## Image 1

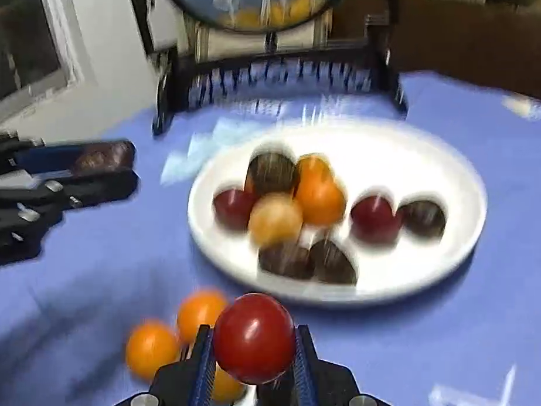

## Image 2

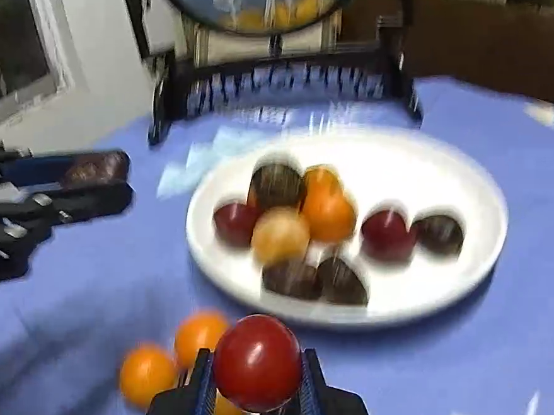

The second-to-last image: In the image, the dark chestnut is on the right.
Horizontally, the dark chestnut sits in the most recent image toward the right.
